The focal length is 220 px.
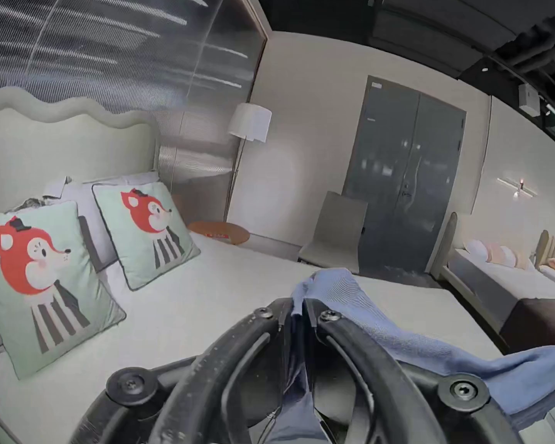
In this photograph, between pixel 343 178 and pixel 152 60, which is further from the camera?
pixel 343 178

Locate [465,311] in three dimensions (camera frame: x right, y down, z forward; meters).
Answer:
(0.983, 0.507, 0.819)

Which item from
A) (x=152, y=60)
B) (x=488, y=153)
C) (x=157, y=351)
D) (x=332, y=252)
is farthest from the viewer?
(x=488, y=153)

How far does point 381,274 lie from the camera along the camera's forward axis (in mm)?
2461

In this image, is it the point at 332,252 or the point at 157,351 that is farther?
the point at 332,252

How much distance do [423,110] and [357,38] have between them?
1275 millimetres

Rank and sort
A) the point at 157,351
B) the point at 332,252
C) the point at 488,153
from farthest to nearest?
the point at 488,153, the point at 332,252, the point at 157,351

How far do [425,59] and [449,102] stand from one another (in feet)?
2.141

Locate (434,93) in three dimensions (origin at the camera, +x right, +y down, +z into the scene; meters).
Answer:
(1.963, -1.640, 1.980)

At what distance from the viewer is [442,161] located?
7.153 feet

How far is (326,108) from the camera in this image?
234.5cm

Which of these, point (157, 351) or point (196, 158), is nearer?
point (157, 351)

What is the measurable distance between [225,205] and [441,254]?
2.898m

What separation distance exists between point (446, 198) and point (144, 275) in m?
3.138

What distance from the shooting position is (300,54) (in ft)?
7.338

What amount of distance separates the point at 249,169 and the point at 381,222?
5.858 ft

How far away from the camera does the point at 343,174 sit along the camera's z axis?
8.172 ft

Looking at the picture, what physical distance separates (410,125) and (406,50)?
100.5 centimetres

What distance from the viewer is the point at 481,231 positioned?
2.038m

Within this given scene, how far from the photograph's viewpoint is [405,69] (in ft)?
6.519

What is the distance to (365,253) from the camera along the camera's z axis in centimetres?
268.8

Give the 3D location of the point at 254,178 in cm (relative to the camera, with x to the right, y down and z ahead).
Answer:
(-28.9, -53.9, 269.3)

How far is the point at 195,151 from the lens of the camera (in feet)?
5.822
